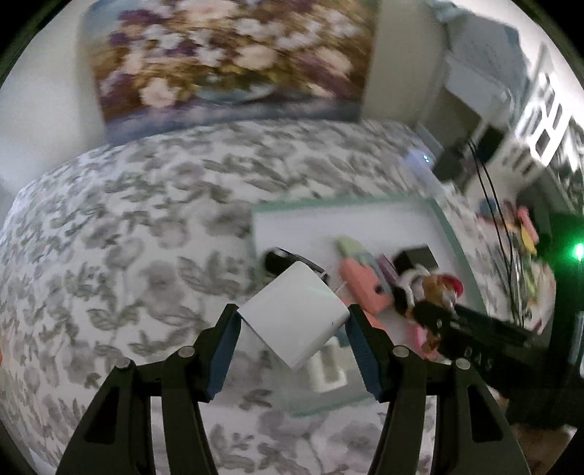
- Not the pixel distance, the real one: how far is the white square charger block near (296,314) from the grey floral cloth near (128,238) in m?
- about 0.281m
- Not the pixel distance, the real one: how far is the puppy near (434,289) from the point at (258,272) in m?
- about 0.175m
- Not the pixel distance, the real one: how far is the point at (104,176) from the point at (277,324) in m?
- about 0.457m
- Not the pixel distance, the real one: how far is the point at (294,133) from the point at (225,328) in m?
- about 0.408m
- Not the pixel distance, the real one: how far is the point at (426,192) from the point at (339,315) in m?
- about 0.380m
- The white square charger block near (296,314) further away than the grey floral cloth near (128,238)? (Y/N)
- N
